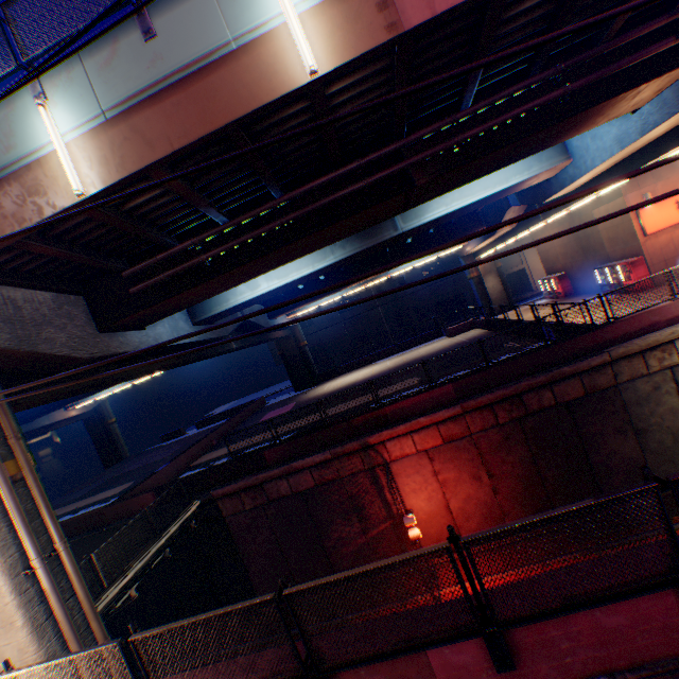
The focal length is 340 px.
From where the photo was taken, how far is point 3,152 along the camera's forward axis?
22.3ft

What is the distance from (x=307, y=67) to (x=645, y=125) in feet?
34.8

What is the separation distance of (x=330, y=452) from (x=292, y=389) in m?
30.3

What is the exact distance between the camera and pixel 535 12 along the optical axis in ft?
22.8

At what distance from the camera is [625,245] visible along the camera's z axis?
21.5 m

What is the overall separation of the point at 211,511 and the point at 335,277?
17.4 metres

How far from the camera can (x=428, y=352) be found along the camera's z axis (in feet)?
96.5

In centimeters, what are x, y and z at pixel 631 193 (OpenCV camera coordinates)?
(1746, -871, 2028)

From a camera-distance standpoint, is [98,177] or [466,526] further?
[466,526]

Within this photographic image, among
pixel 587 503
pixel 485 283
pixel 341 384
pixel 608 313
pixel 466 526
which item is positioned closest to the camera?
pixel 587 503

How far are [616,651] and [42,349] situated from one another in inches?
489

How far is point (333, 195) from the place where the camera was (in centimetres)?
916

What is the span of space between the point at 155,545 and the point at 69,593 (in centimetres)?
560

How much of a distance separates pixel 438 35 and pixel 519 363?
11.7 metres

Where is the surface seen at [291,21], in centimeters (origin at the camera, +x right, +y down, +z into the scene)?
(-84, -556, 594)

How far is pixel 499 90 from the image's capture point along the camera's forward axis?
8.81 meters

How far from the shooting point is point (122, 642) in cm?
466

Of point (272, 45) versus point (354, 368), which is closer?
point (272, 45)

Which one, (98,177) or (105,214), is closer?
(98,177)

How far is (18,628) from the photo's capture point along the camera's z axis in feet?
22.8

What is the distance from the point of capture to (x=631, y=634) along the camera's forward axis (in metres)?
4.02

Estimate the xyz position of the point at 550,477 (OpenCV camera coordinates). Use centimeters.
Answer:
(885, 582, 1427)

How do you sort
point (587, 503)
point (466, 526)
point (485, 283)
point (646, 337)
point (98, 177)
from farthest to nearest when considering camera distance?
point (485, 283) > point (466, 526) > point (646, 337) > point (98, 177) > point (587, 503)
